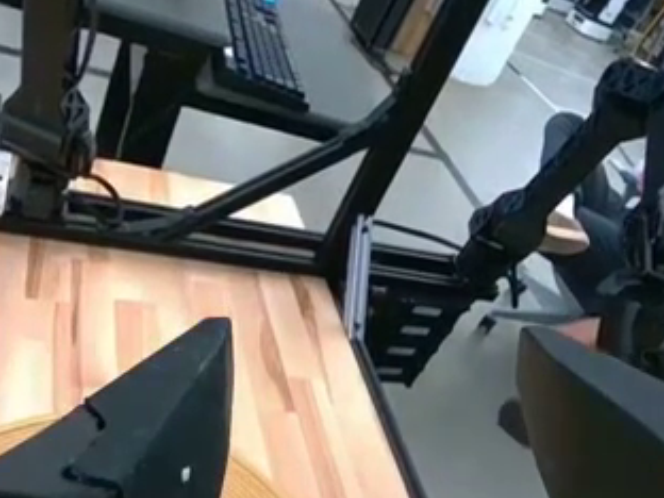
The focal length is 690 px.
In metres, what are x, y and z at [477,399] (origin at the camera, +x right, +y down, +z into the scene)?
(0.466, 0.480, 2.227)

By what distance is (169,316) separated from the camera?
28.94 inches

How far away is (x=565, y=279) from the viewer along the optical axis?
7.499 feet

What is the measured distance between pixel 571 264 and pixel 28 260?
1846mm

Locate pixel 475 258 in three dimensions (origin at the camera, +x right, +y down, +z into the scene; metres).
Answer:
(0.203, 0.013, 0.981)

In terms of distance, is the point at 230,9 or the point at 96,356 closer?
the point at 96,356

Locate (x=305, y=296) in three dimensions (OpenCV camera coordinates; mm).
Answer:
(-33, 59, 858)

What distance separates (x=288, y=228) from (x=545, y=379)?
824mm

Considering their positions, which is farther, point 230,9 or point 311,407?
point 230,9

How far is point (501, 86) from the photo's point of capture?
479.2 centimetres

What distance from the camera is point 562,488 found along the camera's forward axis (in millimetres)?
96

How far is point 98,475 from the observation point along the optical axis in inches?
2.39

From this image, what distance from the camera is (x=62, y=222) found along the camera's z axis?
75.6cm

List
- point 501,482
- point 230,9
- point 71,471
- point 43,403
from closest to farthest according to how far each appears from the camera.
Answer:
point 71,471
point 43,403
point 230,9
point 501,482

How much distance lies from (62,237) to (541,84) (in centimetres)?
463.1

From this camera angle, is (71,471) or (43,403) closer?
(71,471)

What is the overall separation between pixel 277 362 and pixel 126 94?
65.6 cm

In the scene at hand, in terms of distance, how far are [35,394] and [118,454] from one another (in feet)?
1.942

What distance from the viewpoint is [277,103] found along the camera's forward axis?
1093 mm

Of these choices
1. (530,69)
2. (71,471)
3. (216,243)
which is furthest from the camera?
(530,69)

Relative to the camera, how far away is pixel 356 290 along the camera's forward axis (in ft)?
2.777

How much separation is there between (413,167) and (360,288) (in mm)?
2471

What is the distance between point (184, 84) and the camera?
1.060 metres
